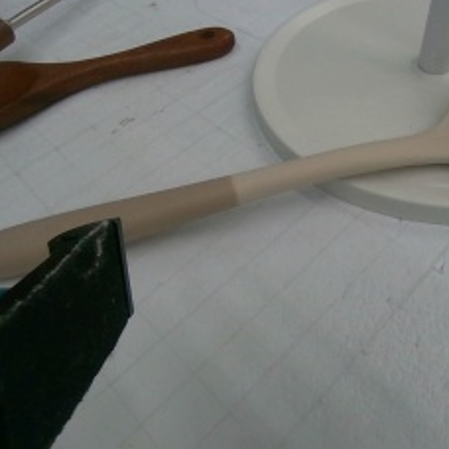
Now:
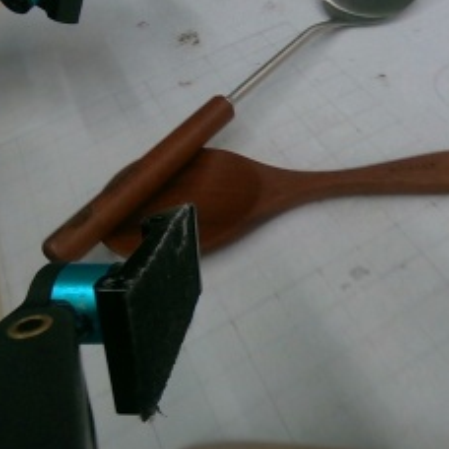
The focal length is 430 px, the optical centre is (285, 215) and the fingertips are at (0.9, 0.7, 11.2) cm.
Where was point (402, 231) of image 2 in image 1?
[162, 91]
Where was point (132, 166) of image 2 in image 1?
out of view
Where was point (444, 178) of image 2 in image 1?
[188, 46]
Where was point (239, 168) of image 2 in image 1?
[19, 71]
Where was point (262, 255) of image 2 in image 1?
[45, 128]
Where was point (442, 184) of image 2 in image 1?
[188, 52]
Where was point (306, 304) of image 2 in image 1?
[80, 148]
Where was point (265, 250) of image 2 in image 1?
[47, 124]
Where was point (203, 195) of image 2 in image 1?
out of view
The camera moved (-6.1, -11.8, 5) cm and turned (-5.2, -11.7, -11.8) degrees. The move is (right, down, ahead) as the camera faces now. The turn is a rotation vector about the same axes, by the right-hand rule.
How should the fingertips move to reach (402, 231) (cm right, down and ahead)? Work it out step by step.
In image 1: (162, 91)
Lens distortion: small
With the camera's turn undone = (162, 91) rotated by (5.2, 11.7, 11.8) degrees = (282, 38)
Disparity in y = 38 - 231 = -193 px
Pixels from centre = 38 - 215 = -177 px
Depth = (focal length * move down - pixels from centre * move ahead) / disparity = (430 * (-11.8) - (-177) * 5) / (-193) = (-5074 - (-885)) / (-193) = -4189 / (-193) = 21.7 cm
Right of the camera = (x - centre x) * depth / focal length = (402 - 285) * 21.7 / 430 = 5.9 cm
Down from the camera = (y - centre y) * depth / focal length = (231 - 215) * 21.7 / 430 = 0.8 cm
From the fingertips = (right, down, depth) - fingertips = (5.9, 0.8, 21.7) - (0.9, 0.7, 11.2) = (5.0, 0.1, 10.5) cm
If I closed now, would that point be between the fingertips? no
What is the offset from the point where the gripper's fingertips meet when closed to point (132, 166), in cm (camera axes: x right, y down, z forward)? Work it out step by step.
In image 1: out of view, so can't triangulate
Depth by eye ~ 24.1 cm
Right of the camera = (x - centre x) * depth / focal length = (132 - 285) * 24.1 / 430 = -8.6 cm
Down from the camera = (y - centre y) * depth / focal length = (166 - 215) * 24.1 / 430 = -2.7 cm
From the fingertips = (right, down, depth) - fingertips = (-8.6, -2.7, 24.1) - (0.9, 0.7, 11.2) = (-9.5, -3.4, 12.9) cm
If I closed now, would that point be between the fingertips? no
